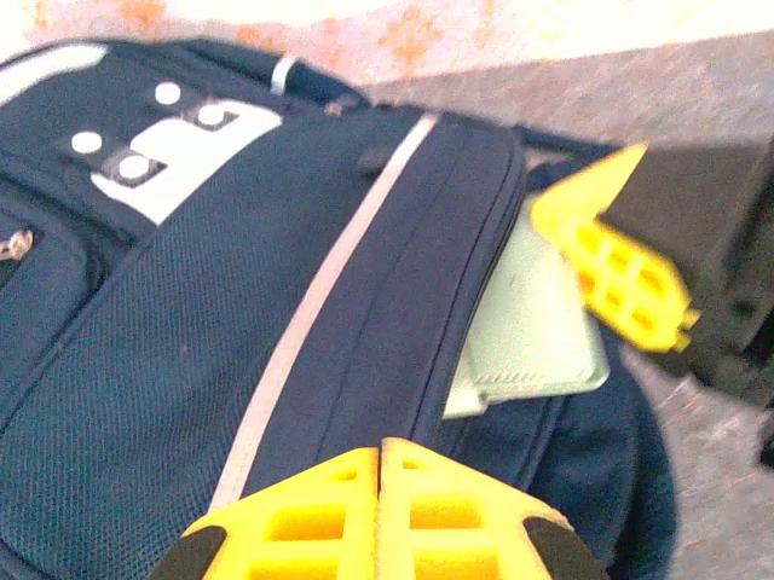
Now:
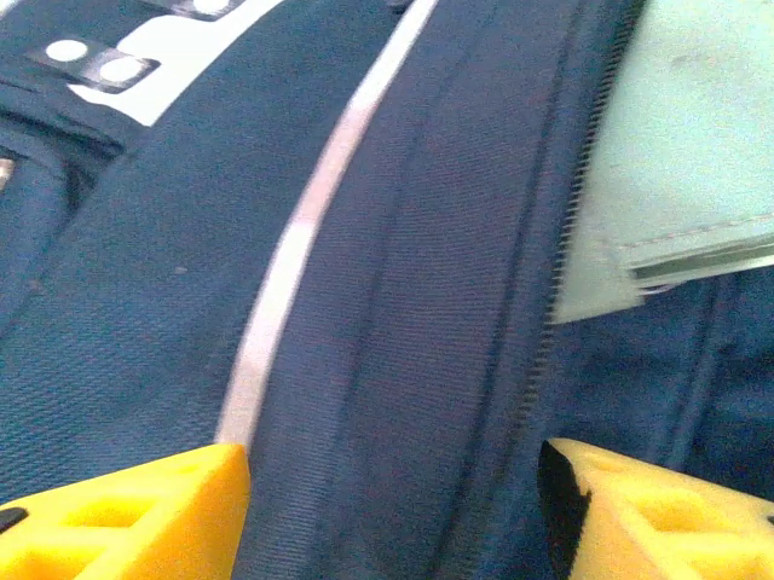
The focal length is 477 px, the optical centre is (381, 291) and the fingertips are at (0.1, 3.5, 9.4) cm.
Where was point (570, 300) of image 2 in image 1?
[449, 405]
